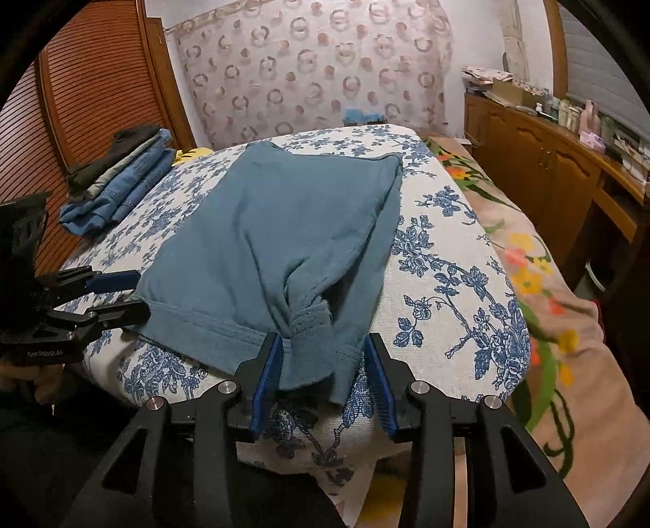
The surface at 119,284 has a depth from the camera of sixteen centimetres.
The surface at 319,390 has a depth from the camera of twelve centimetres.
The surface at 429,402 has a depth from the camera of seven centimetres.
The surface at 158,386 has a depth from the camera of fourteen centimetres.
